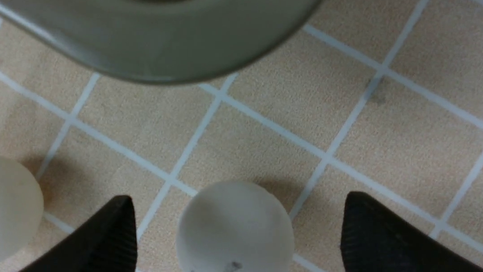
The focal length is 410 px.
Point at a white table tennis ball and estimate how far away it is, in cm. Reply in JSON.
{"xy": [234, 237], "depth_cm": 12.2}
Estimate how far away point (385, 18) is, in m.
0.153
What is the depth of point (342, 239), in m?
0.117
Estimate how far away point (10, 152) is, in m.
0.168
